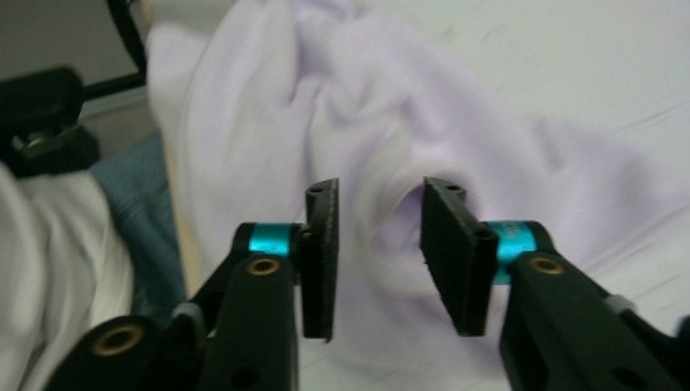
**Question:** What is the distance between the camera and the cloth at (342, 114)? I need it in cm.
**Answer:** It's 22.2 cm away.

**Question:** I'd like to know the distance between the cloth at (342, 114) and point (536, 118). I need it in cm.
**Answer:** Straight line: 14.0 cm.

**Question:** depth from camera for point (536, 118)
I need it in cm.
**Answer:** Looks like 24.9 cm.

**Question:** Of point (78, 155) and point (220, 54), which sits deeper in the scene?
**Answer:** point (78, 155)

**Question:** How far does the camera sit from point (319, 310)? I need it in cm.
**Answer:** It's 8.4 cm away.

**Question:** Would point (96, 105) be more than 80 cm from the camera in this shot? Reply YES or NO.
**Answer:** YES

**Question:** How far does point (319, 310) sit from point (220, 54)? I need it in cm.
**Answer:** Close to 21.2 cm.

